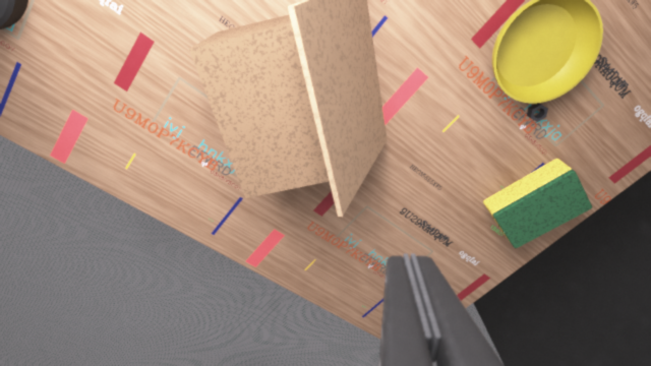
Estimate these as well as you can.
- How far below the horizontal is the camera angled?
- Roughly 61 deg.
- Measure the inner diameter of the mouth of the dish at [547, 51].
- Roughly 9 cm.
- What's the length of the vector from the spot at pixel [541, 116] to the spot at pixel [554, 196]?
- Roughly 9 cm.
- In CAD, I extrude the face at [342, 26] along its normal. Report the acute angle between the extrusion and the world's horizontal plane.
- Roughly 25 deg.
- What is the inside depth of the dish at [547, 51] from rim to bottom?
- Roughly 2 cm.
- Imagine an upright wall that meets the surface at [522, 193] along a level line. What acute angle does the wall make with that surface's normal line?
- Roughly 88 deg.
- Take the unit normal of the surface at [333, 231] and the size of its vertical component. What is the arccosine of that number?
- Roughly 0 deg.
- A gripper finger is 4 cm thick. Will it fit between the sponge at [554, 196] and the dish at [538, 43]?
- Yes.
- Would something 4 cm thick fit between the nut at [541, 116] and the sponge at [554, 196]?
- Yes.
